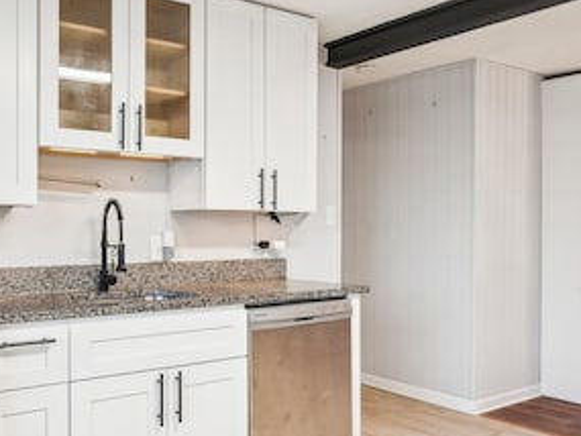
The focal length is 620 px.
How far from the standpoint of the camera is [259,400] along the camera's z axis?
2.82 m

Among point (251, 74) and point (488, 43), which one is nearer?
point (251, 74)

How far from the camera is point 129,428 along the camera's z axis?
2398mm

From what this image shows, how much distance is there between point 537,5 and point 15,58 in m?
2.45

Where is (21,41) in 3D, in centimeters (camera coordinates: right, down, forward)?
(-113, -74, 247)

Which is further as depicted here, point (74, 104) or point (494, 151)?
point (494, 151)

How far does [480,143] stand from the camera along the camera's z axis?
4602 mm

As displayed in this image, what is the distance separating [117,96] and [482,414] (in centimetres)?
331

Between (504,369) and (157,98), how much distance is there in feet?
10.8

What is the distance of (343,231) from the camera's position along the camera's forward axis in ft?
17.9

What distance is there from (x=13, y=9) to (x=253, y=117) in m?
1.32

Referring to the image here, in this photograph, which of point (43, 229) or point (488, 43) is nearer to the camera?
point (43, 229)

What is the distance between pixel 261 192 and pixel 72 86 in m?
1.16

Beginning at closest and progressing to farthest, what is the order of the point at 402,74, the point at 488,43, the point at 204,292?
the point at 204,292 → the point at 488,43 → the point at 402,74

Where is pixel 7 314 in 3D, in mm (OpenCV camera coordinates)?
(-1015, 347, 2090)

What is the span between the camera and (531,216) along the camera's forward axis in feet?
16.6

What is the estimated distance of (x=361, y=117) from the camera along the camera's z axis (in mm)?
5334

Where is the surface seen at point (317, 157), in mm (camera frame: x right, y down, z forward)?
(140, -363, 3854)

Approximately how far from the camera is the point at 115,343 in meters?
2.36

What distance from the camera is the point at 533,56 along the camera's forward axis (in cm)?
453

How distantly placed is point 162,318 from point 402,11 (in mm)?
2272

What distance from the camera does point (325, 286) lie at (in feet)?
10.8

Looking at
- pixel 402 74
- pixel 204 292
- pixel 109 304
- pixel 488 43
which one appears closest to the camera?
pixel 109 304
